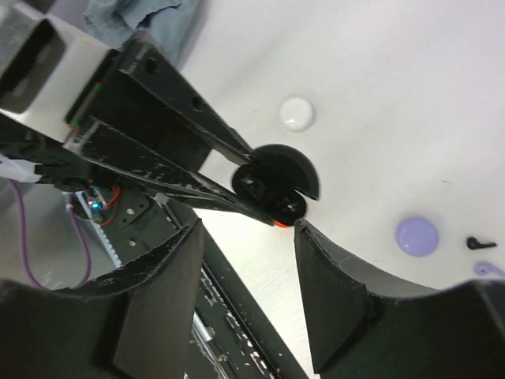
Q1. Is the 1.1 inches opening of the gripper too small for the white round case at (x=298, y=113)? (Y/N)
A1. Y.

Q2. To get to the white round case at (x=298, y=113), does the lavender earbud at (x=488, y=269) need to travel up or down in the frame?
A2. Up.

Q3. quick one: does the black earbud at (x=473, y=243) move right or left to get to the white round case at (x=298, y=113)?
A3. Left.

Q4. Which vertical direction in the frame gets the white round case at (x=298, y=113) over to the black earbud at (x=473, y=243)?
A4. Down.

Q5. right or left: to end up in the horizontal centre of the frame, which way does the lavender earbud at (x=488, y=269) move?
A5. Left.

